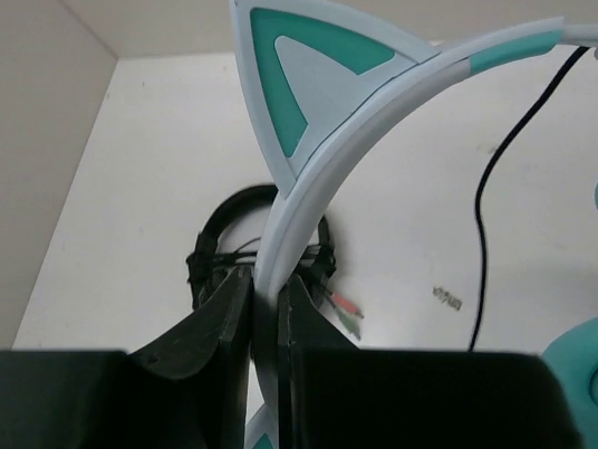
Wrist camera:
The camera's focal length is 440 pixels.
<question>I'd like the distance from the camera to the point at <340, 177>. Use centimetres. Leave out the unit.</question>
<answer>12.0</answer>
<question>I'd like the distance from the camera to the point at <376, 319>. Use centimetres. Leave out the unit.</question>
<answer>44.7</answer>
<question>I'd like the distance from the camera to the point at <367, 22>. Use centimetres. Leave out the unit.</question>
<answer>10.4</answer>
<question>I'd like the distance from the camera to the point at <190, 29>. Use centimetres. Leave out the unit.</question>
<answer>61.2</answer>
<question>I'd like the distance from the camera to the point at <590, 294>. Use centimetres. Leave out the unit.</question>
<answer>39.8</answer>
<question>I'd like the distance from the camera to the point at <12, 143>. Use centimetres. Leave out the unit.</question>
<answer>56.2</answer>
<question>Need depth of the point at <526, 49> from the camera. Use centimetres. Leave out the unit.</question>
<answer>10.8</answer>
